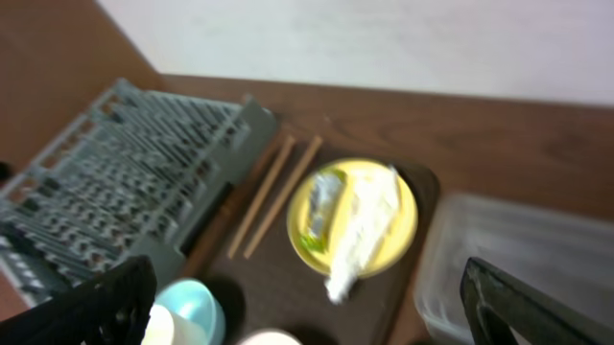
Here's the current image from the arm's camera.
How far off is pixel (529,180) from whoever took this picture? (Unit: inches) Digits only. -> 16.1
how about pixel (54,60), is it farther than 50 in from the camera
Answer yes or no. -> No.
distance from camera to pixel (192,305)? (Unit: inches) Digits only. -> 18.0
how far is pixel (192,305) from pixel (22,23) in real life
(Unit: inches) Digits only. -> 30.9
From pixel (529,180), how far is pixel (54,60)? (Unit: inches) Digits only. -> 41.5
